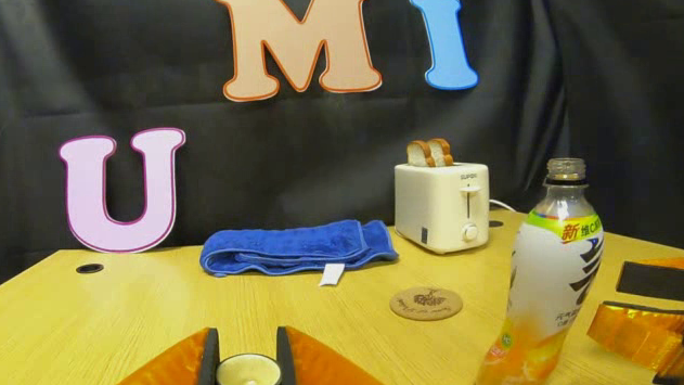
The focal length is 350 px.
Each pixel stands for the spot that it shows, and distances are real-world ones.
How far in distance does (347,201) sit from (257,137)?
0.268m

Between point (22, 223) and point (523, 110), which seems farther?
point (523, 110)

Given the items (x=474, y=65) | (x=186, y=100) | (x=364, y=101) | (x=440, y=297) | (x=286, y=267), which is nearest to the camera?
(x=440, y=297)

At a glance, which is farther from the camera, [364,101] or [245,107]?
[364,101]

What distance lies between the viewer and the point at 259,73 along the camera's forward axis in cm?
67.8

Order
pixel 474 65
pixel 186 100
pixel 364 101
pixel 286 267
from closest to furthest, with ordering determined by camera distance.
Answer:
pixel 286 267, pixel 186 100, pixel 364 101, pixel 474 65

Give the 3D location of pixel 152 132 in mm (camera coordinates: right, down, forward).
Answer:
(-418, -152, 679)

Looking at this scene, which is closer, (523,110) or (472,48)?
(472,48)

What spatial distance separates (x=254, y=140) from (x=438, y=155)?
1.299 feet

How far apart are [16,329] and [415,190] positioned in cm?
70.9

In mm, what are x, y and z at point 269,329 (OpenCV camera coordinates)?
(-73, 176, 360)

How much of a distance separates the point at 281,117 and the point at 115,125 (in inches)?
15.37

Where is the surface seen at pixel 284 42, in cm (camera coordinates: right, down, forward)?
(-10.9, -36.8, 68.3)

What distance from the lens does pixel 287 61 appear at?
695mm

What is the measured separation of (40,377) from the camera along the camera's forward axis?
18.3cm

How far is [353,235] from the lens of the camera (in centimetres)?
67.0

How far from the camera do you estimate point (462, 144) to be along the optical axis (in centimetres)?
87.6

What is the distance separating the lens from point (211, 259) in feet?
1.786

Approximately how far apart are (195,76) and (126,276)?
496 mm

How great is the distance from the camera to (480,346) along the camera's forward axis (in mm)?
309

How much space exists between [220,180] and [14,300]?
1.689 feet

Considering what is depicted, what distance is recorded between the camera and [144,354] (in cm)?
27.5

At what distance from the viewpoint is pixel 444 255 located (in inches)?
24.25
